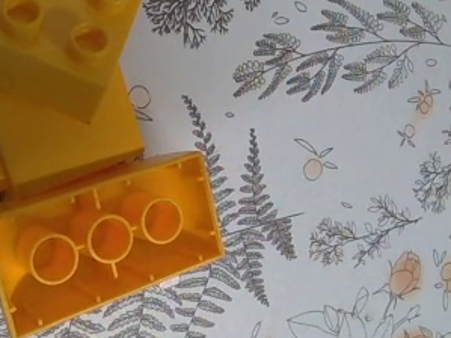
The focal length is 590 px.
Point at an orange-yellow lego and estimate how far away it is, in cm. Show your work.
Location: (71, 249)
Endpoints: (85, 180), (123, 296)
Apparent size = sqrt((123 - 85)^2 + (296 - 180)^2) = 122 px
Actual size: about 3.3 cm
Distance = focal length * actual size / apparent size = 590 * 3.3 / 122 = 16.0 cm
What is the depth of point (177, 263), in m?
0.164
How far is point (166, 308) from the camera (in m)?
0.188
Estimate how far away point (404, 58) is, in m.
0.232
